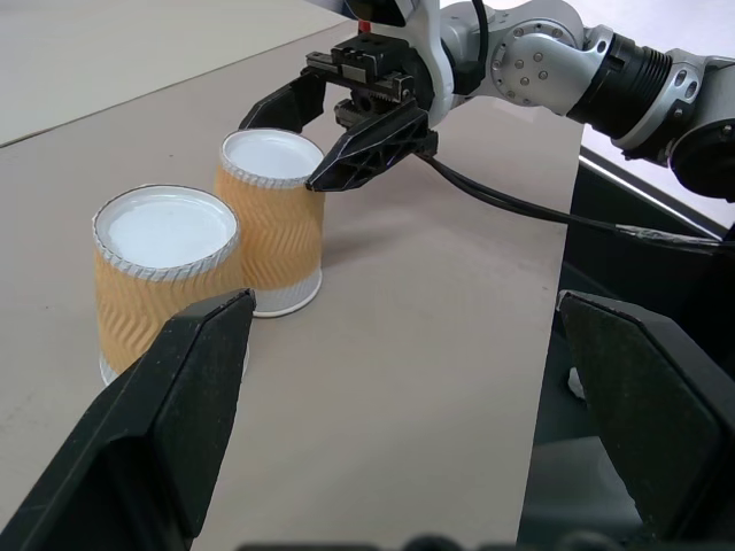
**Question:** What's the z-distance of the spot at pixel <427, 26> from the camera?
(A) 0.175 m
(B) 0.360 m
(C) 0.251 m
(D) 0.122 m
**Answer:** (C) 0.251 m

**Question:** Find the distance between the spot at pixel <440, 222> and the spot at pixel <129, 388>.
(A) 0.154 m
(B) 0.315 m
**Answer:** (B) 0.315 m

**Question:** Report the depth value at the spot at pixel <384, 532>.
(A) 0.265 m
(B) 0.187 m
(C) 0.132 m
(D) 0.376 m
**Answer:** (B) 0.187 m

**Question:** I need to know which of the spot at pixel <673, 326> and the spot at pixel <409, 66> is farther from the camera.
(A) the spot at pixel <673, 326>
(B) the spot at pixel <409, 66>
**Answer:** (B) the spot at pixel <409, 66>

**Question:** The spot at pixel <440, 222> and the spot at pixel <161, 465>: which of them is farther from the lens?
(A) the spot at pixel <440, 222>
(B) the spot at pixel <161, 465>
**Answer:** (A) the spot at pixel <440, 222>

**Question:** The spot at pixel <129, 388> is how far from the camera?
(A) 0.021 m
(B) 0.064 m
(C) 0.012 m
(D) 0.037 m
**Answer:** (B) 0.064 m

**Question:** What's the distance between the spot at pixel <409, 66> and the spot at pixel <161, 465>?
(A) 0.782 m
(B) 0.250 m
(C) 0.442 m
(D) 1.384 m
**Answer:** (B) 0.250 m

